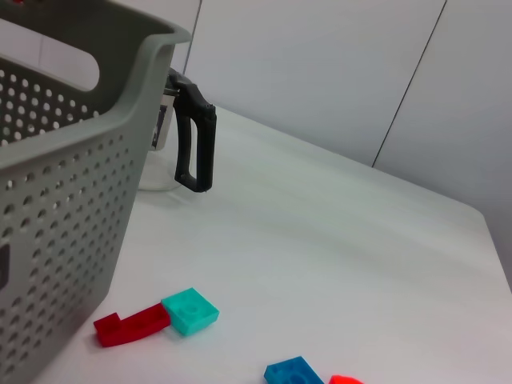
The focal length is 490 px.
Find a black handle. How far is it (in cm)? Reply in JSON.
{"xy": [190, 106], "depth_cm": 47.8}
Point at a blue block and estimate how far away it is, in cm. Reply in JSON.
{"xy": [294, 371], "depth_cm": 33.3}
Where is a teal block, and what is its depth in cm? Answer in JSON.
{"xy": [190, 312], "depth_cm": 35.3}
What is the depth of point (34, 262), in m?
0.219
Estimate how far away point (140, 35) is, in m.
0.308
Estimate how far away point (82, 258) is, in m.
0.267
